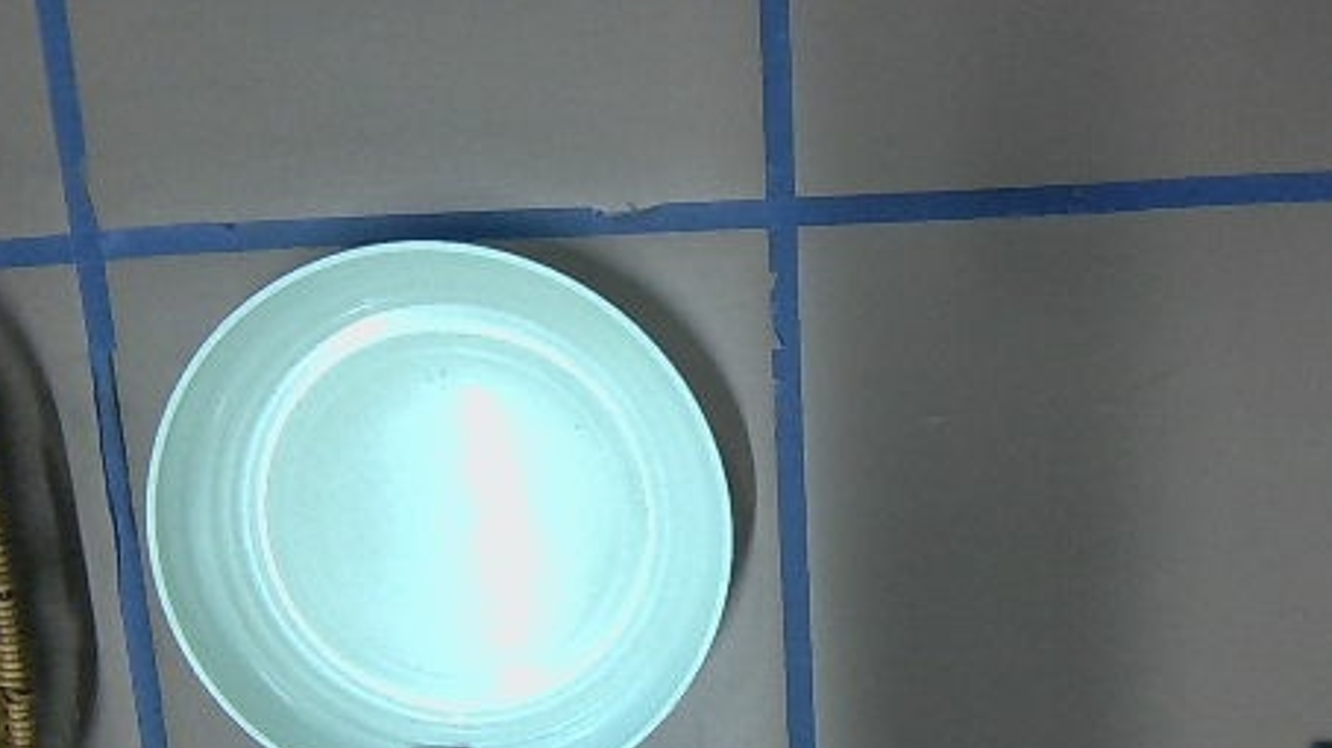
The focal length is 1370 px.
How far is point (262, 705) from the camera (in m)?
0.481
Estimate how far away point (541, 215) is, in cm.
46.4
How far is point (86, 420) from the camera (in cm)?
48.1
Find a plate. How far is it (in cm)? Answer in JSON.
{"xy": [441, 497], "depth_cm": 47.7}
